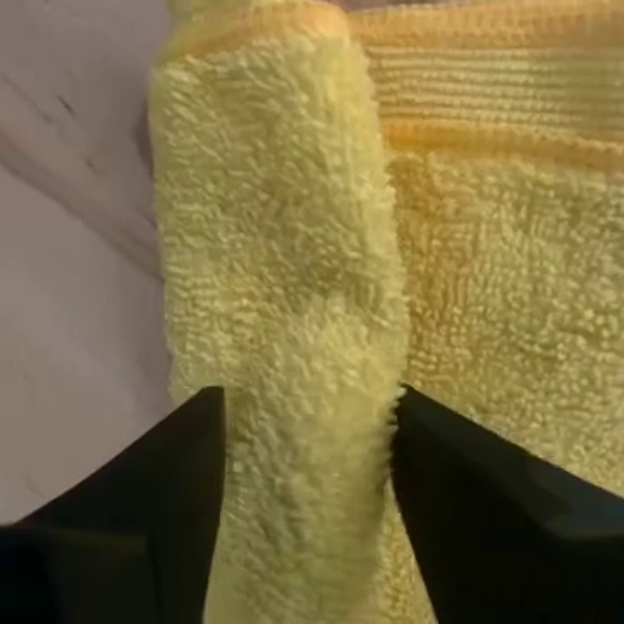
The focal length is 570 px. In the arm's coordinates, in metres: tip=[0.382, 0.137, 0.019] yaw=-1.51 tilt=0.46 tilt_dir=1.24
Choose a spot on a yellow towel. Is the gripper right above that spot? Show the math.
Yellow towel: at (292, 371)
Going straight down, the gripper lands at: (311, 410)
Error right in the image ≈ 0.000 m
Error up in the image ≈ 0.010 m
Image right, in the arm's axes = (cos(yaw), sin(yaw)) = (cos(-1.51), sin(-1.51)) = (0.061, -0.998)
Image up, in the arm's axes = (-sin(yaw), cos(yaw)) = (0.998, 0.061)
Move = error right * image right + error up * image up = 0.000 * (0.061, -0.998) + 0.010 * (0.998, 0.061) = (0.010, 0.001) m
Goal = tip + move = (0.382, 0.137) + (0.010, 0.001) = (0.392, 0.138) m
Length of the move = sqrt(0.010^2 + 0.001^2) = 0.010 m
Lined up (within 0.02 m)? 0.010 < 0.02, so yes
